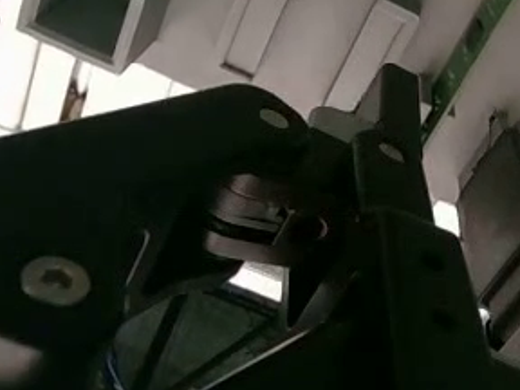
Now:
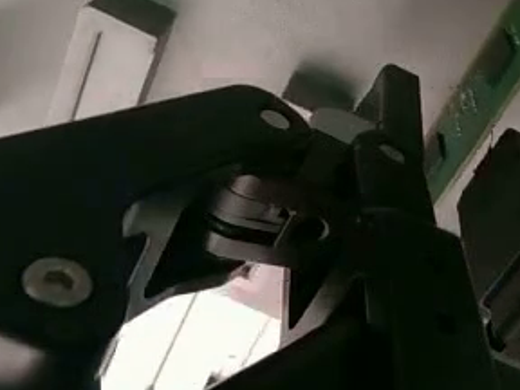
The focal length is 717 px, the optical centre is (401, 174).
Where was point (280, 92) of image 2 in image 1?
out of view
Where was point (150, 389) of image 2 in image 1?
hidden
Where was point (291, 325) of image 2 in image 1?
on the gripper
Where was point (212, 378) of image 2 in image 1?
hidden
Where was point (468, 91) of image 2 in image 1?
out of view
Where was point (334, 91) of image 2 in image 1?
out of view
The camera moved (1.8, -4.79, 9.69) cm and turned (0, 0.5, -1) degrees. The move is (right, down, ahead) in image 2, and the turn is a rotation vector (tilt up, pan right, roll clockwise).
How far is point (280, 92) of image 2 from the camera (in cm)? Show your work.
In image 1: out of view, so can't triangulate
Estimated depth ≈ 17.4 cm
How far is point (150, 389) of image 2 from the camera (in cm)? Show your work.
In image 1: hidden, so can't triangulate
Estimated depth ≈ 24.4 cm
